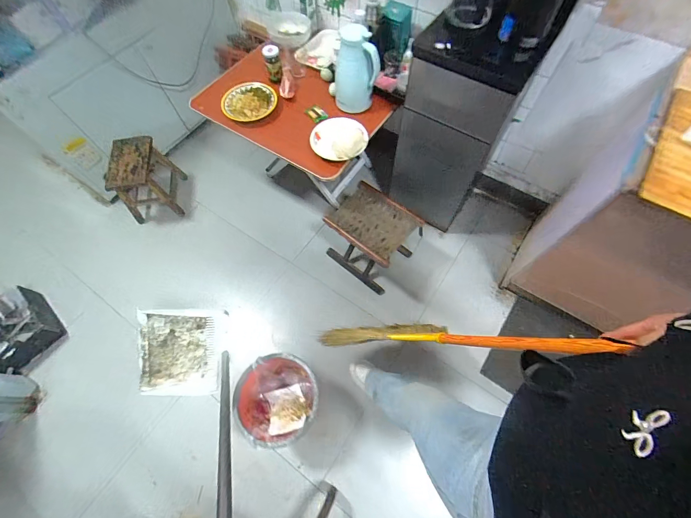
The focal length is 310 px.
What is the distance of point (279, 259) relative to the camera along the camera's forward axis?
1396 millimetres

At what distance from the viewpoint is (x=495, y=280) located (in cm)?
132.4

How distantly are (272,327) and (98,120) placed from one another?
1.136m

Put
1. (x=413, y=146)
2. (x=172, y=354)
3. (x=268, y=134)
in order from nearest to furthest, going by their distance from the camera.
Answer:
(x=172, y=354), (x=268, y=134), (x=413, y=146)

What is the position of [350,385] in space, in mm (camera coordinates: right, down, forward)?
(19, 490, 1208)

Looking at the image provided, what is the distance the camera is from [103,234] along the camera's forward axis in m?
1.482

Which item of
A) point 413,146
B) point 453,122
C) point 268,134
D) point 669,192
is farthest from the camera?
point 413,146

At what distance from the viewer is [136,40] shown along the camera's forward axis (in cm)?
138.1

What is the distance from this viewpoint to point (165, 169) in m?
1.509

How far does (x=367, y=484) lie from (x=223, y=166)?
4.921ft

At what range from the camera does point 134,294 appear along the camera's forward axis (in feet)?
4.295

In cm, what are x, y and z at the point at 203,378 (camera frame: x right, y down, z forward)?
(-40.0, 33.8, 87.7)

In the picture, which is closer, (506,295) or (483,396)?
(483,396)

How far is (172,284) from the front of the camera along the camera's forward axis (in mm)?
1345

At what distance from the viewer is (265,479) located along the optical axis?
103.8cm

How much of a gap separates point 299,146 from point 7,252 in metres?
1.381

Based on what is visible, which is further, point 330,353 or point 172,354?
point 330,353

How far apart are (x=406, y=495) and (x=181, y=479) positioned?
0.766m

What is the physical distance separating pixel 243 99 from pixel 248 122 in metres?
0.092

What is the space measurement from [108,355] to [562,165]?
1922 millimetres

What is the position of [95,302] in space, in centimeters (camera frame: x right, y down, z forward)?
(-104.4, 18.3, 130.1)

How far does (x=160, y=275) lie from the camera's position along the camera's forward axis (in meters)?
1.370

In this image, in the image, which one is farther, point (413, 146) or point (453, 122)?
point (413, 146)
